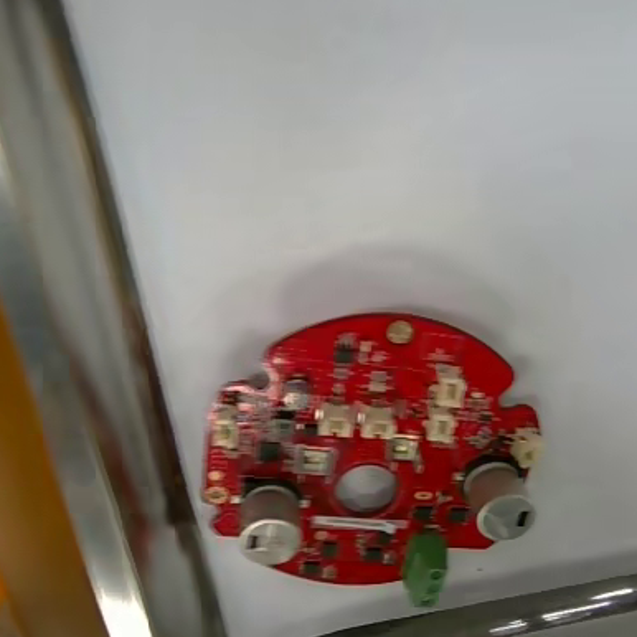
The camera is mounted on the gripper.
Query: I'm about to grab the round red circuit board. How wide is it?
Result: about 8.6 cm
